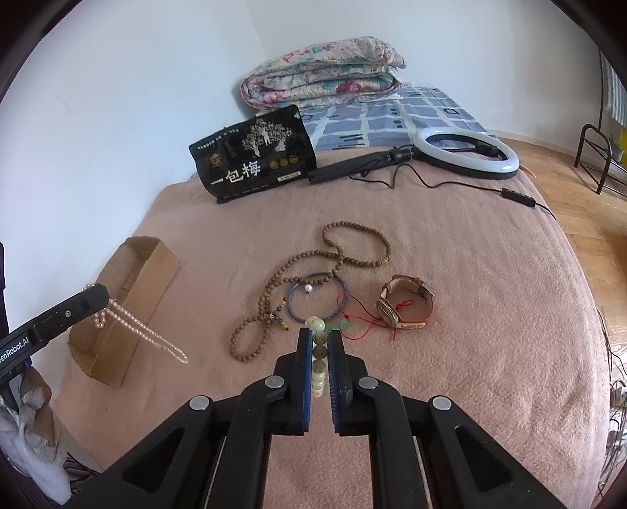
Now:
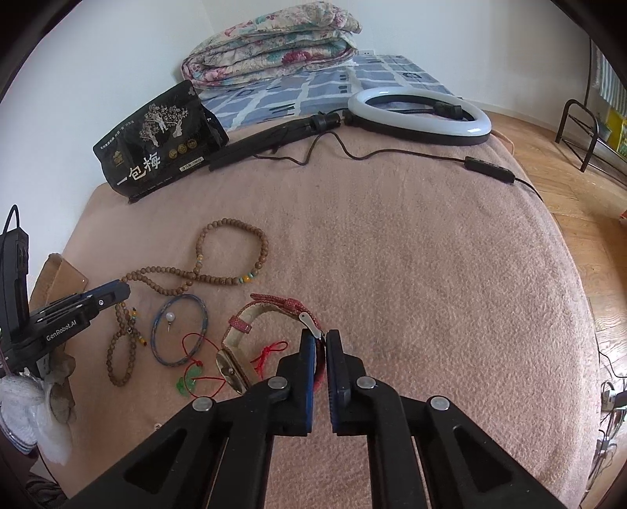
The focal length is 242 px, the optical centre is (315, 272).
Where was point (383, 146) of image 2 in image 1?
[445, 178]
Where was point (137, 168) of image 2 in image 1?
[235, 172]
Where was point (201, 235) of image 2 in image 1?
[323, 232]
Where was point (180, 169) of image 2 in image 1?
[278, 179]
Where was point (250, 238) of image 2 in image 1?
[367, 235]
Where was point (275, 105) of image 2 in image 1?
[343, 134]
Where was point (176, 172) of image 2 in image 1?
[273, 181]
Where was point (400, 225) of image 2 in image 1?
[467, 233]
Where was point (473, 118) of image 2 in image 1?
[506, 156]
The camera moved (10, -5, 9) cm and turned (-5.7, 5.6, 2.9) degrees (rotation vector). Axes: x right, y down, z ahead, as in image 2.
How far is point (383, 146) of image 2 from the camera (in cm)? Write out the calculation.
Same point in image 1: (445, 178)
Lens distortion: too large to triangulate
Depth by eye: about 27.6 cm
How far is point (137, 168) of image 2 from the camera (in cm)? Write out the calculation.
Same point in image 1: (235, 172)
Lens distortion: too large to triangulate
Depth by eye: about 31.1 cm
